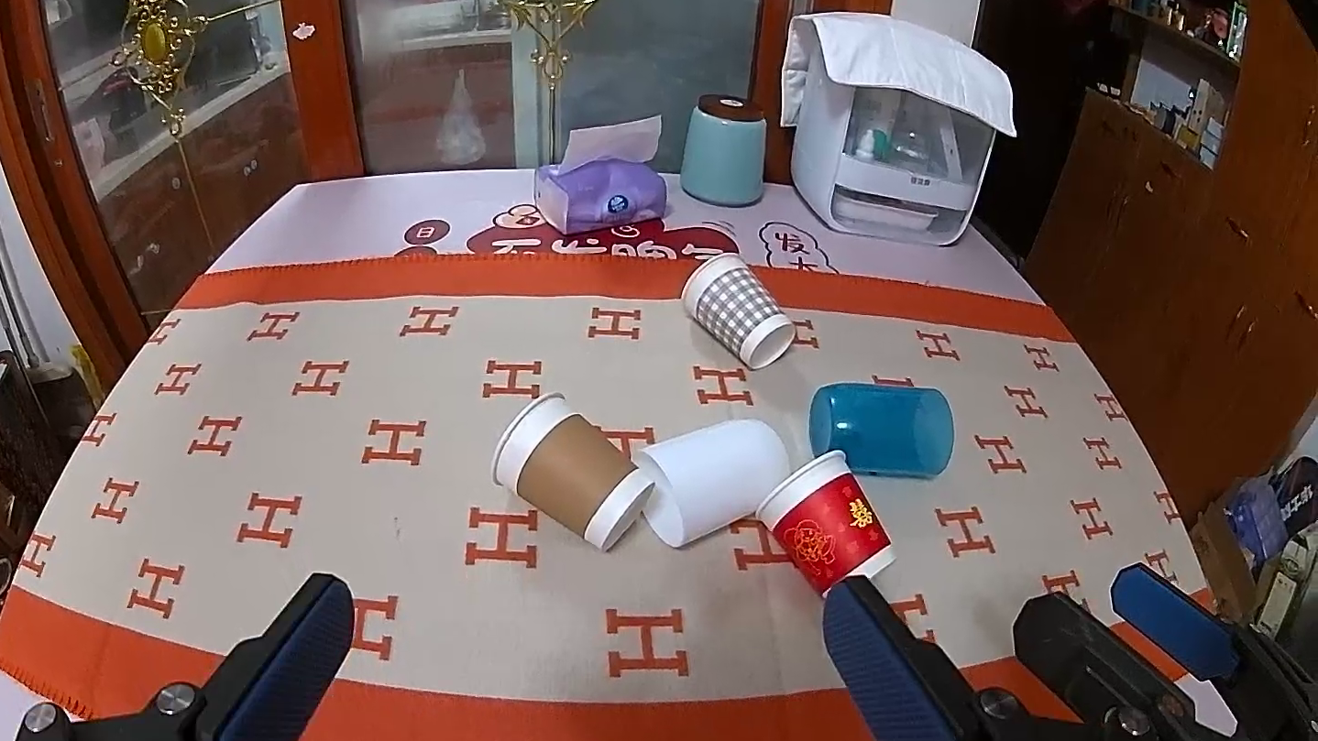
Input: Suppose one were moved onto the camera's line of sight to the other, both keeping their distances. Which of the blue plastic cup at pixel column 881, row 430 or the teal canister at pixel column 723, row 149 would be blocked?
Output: the teal canister
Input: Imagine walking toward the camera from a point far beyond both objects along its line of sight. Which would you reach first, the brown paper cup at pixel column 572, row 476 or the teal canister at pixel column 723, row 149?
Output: the teal canister
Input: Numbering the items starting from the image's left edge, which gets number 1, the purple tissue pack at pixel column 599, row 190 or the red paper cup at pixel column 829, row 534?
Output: the purple tissue pack
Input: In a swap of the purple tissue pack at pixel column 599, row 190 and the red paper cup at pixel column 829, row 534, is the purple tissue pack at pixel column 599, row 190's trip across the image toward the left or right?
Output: right
